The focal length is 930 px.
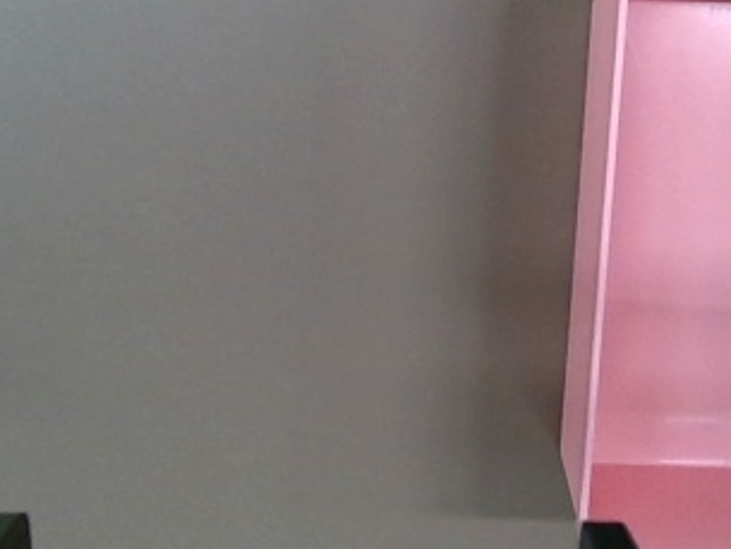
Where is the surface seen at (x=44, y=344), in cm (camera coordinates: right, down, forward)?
(-20.1, 4.3, 58.7)

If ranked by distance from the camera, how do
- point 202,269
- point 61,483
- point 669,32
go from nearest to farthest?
point 669,32 < point 202,269 < point 61,483

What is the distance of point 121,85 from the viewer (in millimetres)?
546

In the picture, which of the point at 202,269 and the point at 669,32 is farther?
the point at 202,269

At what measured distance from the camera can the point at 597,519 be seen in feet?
1.796

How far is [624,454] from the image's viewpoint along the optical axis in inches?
23.64

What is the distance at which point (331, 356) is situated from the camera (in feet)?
1.924

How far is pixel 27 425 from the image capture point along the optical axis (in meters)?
0.601

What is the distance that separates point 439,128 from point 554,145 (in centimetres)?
7.0

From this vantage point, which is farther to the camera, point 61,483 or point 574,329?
point 61,483

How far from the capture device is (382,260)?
1.873 ft

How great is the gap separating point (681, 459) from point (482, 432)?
129 millimetres

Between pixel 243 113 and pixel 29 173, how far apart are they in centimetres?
13.5

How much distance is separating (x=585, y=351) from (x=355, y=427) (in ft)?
0.527

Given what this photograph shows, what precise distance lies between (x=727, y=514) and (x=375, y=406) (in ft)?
0.718

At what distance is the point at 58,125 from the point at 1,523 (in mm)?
445

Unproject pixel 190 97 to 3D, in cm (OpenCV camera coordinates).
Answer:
(-10.4, -10.6, 54.7)

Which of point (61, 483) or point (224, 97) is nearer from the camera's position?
point (224, 97)

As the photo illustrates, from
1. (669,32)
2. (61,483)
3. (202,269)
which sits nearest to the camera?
(669,32)

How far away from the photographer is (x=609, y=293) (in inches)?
22.58

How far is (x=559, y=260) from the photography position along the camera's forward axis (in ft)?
1.866

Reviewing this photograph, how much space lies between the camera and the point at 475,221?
0.564m

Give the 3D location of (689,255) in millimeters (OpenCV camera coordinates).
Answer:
(198, -12, 566)
